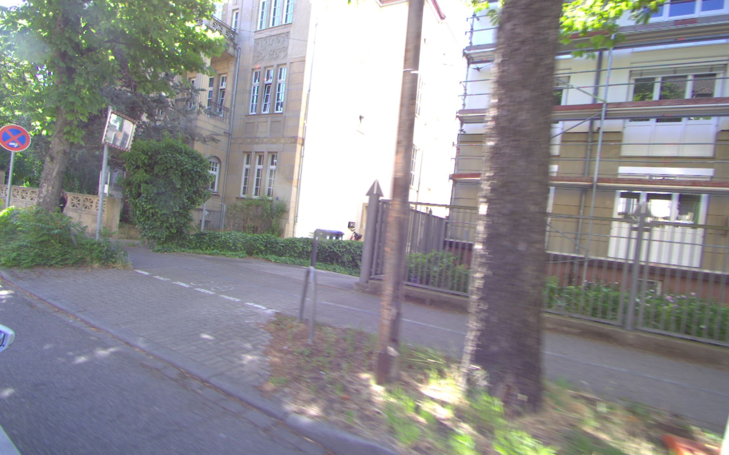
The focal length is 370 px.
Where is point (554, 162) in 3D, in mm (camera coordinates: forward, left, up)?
(3015, -1514, 585)

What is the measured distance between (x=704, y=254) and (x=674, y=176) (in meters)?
2.20

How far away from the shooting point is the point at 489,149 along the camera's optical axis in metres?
3.17

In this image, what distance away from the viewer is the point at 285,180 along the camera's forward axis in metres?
17.2

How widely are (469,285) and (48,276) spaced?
8141mm

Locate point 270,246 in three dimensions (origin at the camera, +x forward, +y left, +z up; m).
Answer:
(13.64, 3.47, -0.31)

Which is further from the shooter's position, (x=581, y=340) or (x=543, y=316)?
(x=581, y=340)

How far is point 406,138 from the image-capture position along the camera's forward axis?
3368 millimetres

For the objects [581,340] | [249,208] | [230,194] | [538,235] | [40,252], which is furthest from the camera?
[230,194]

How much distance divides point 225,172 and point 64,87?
11.2 meters

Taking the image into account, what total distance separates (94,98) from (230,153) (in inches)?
408

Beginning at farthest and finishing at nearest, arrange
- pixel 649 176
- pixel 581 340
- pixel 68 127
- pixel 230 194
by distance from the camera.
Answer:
pixel 230 194 > pixel 649 176 > pixel 68 127 > pixel 581 340

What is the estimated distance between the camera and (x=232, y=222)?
16057 millimetres

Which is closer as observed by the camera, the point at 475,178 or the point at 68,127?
the point at 68,127

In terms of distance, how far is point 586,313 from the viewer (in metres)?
6.74

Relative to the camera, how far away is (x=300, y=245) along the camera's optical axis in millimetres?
14188

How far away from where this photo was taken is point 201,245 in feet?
40.7

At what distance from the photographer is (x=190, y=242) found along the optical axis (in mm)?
12305

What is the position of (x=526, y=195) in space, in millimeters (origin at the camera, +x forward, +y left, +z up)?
(2953, -1260, 320)

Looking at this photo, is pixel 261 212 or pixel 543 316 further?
pixel 261 212

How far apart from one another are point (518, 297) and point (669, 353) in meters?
4.63

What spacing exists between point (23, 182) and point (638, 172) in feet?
90.4

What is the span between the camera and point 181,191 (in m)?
11.5
